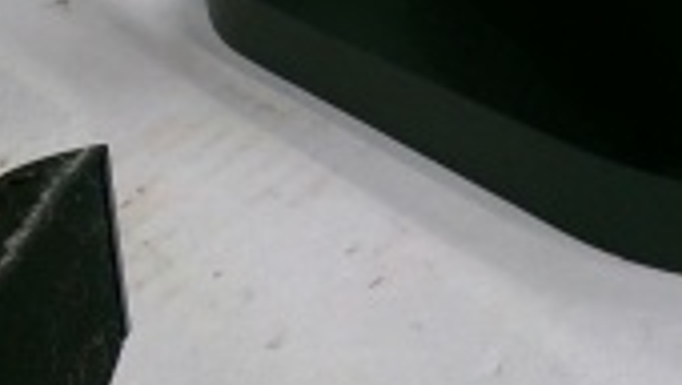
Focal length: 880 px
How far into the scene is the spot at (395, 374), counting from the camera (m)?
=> The spot at (395, 374) appears at a camera distance of 0.210 m.
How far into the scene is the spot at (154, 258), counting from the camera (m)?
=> The spot at (154, 258) appears at a camera distance of 0.250 m.
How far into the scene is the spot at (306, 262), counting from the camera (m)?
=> The spot at (306, 262) appears at a camera distance of 0.242 m.
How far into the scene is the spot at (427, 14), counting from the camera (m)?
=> The spot at (427, 14) appears at a camera distance of 0.344 m.
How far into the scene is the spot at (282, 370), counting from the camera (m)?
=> The spot at (282, 370) appears at a camera distance of 0.214 m.
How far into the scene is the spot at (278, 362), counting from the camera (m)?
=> The spot at (278, 362) appears at a camera distance of 0.216 m.
